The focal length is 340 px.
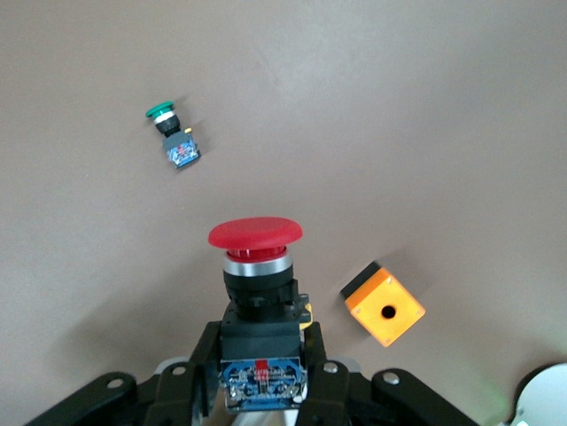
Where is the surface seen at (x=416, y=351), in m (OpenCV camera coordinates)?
(0.211, 0.221, 0.549)

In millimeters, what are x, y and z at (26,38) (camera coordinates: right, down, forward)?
(-315, -213, 413)

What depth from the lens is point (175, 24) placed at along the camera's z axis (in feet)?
1.390

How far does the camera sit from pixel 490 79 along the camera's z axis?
1.539ft

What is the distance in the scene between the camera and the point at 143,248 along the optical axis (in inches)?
18.83

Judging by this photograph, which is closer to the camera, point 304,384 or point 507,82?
point 304,384

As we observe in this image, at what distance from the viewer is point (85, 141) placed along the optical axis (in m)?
0.443

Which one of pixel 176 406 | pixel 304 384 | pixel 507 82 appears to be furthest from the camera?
pixel 507 82

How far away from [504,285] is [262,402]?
21.02 inches

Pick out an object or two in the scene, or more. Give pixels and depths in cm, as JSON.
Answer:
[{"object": "red button", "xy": [256, 266], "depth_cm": 13.5}]

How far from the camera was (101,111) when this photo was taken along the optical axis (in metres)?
0.437

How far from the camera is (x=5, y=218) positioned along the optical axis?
45.4cm

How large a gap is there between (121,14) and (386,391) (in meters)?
0.491

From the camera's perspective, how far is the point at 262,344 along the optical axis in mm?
137

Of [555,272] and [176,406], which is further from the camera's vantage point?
[555,272]

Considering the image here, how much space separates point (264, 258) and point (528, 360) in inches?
25.34

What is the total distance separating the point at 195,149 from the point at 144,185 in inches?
3.60

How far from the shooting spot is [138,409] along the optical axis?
0.105m
